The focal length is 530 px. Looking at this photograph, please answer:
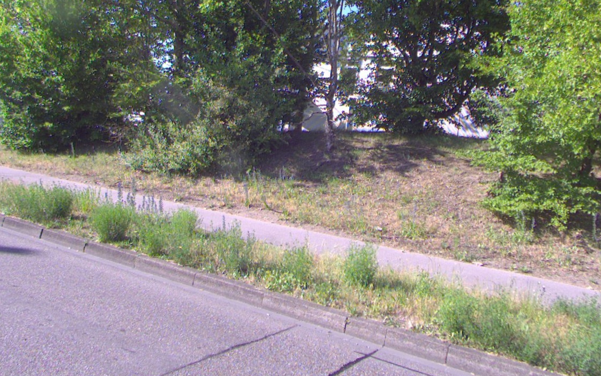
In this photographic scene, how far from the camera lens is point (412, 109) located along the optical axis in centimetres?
1446

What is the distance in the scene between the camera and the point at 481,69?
11.2 metres

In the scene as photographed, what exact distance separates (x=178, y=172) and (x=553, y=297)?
386 inches

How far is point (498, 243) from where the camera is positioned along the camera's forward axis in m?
9.49

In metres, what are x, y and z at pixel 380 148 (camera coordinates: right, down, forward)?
(2.19, -1.03, 14.46)

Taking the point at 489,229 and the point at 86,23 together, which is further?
the point at 86,23

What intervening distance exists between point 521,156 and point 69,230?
8100 mm

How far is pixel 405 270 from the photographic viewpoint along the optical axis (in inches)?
270

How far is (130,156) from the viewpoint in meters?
15.2

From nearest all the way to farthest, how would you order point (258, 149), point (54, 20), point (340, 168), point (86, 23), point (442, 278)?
1. point (442, 278)
2. point (340, 168)
3. point (258, 149)
4. point (54, 20)
5. point (86, 23)

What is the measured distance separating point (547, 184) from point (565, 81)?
224 centimetres

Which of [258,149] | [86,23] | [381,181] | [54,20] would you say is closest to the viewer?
[381,181]

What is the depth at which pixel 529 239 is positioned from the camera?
374 inches

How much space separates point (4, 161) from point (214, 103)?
712 centimetres

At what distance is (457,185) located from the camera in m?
12.0

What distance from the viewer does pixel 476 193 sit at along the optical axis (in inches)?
439

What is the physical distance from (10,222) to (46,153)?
9.77 metres

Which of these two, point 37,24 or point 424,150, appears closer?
point 424,150

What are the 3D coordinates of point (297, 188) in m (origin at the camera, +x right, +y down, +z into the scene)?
(-0.08, 0.01, 12.58)

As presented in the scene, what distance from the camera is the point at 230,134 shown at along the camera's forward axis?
45.0ft

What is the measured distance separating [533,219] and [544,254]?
1.01 m

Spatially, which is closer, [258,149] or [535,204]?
[535,204]

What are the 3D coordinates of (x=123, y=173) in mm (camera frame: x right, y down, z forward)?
(-4912, -385, 14627)
